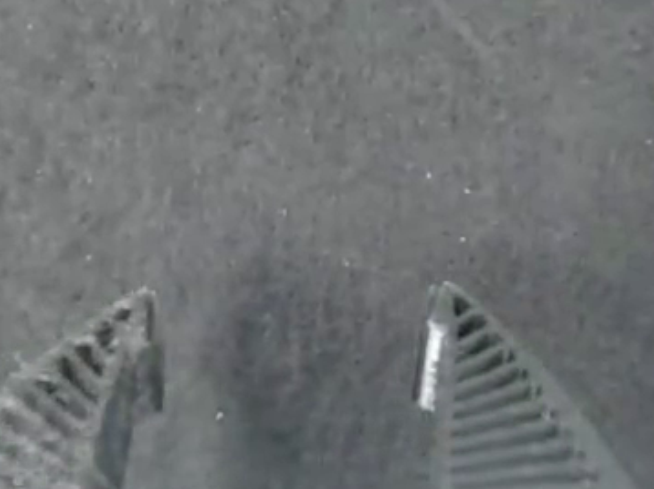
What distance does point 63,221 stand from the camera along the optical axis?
0.471ft

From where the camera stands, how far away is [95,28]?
14.8cm

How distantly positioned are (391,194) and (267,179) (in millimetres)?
22

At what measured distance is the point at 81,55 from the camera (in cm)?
14.8

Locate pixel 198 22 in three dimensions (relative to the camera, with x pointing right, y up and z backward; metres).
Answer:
(-0.024, 0.041, -0.149)

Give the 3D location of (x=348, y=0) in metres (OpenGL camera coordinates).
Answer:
(0.004, 0.045, -0.151)

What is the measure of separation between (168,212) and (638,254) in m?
0.081

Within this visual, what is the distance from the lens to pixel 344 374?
0.468 feet

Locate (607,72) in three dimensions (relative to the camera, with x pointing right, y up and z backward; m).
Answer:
(0.049, 0.031, -0.152)

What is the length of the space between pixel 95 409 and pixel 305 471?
5.0 centimetres

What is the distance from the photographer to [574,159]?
0.491 ft

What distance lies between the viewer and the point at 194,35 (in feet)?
0.489

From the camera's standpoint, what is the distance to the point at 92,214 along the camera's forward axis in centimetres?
14.4

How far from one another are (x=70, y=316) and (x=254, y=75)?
0.177 feet

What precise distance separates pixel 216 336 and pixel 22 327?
0.111 feet

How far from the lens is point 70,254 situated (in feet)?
0.469

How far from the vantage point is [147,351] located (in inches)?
4.55

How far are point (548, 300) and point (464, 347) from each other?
3.5 centimetres
